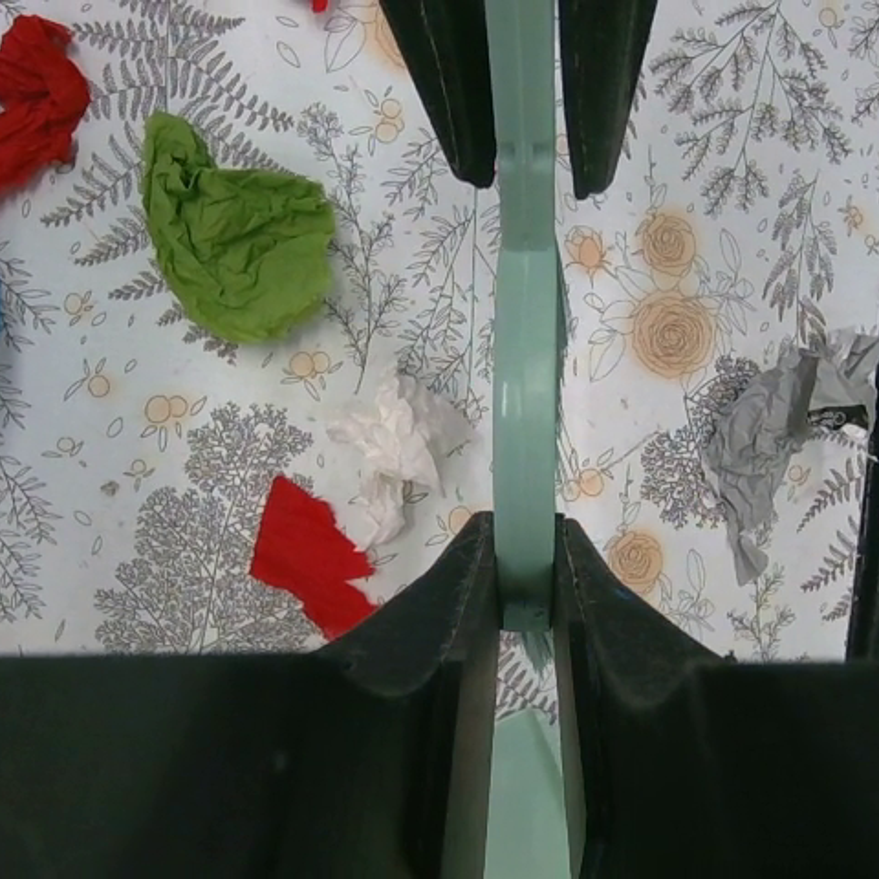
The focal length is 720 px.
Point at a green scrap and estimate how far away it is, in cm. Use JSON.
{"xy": [240, 237], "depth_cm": 28.4}
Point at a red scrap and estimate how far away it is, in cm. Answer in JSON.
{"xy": [304, 557], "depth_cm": 30.1}
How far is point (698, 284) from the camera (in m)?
0.333
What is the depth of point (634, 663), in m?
0.075
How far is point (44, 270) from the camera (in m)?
0.281
